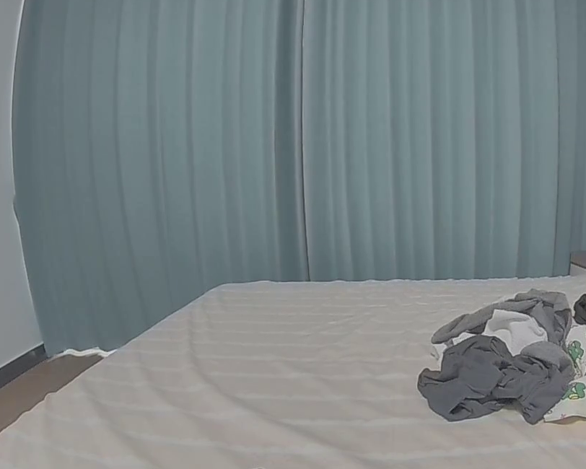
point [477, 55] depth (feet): 5
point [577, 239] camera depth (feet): 5
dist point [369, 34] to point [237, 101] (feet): 2
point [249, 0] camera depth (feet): 5
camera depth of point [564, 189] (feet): 5
